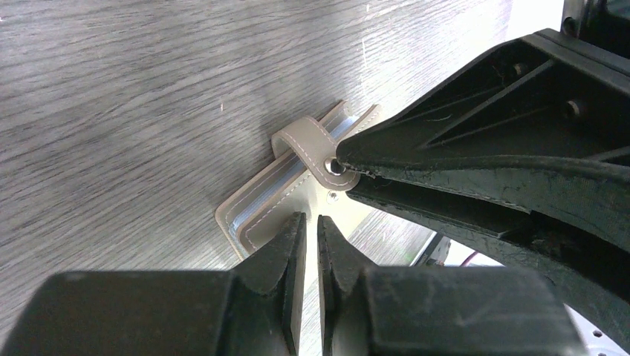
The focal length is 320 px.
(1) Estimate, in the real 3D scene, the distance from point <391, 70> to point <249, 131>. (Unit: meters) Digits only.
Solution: 0.129
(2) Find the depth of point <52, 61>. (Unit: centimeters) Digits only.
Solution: 8.4
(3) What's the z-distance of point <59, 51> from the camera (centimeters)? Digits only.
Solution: 8.4
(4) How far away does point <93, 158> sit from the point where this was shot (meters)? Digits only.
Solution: 0.097
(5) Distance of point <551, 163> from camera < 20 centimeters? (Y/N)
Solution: Y
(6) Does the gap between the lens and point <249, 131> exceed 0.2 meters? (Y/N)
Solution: N
